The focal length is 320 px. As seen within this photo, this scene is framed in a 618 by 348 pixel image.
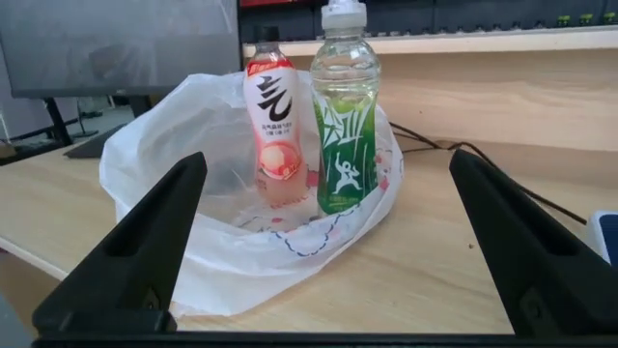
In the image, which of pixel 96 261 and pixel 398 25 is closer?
pixel 96 261

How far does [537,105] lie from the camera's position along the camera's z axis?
0.506 m

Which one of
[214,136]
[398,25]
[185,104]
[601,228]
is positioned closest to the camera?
[601,228]

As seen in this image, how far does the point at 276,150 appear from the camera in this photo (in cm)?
37.3

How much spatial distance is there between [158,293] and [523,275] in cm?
9.5

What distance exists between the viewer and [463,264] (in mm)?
293

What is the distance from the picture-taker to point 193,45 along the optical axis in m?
0.570

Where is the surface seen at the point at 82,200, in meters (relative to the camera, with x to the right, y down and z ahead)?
(-0.335, 0.040, 0.459)

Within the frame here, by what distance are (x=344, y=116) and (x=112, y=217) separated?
33.4 cm

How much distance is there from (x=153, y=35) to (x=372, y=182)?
0.501 meters

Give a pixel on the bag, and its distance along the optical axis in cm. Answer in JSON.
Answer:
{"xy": [222, 261], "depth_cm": 28.3}

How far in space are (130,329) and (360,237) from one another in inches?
10.37

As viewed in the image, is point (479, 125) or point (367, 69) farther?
point (479, 125)

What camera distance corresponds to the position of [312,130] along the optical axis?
0.439 m

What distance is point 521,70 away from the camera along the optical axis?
493mm

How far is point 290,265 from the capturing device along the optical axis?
278mm

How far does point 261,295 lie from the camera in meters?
0.253

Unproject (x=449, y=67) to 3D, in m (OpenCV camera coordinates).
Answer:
(0.239, -0.181, 0.532)
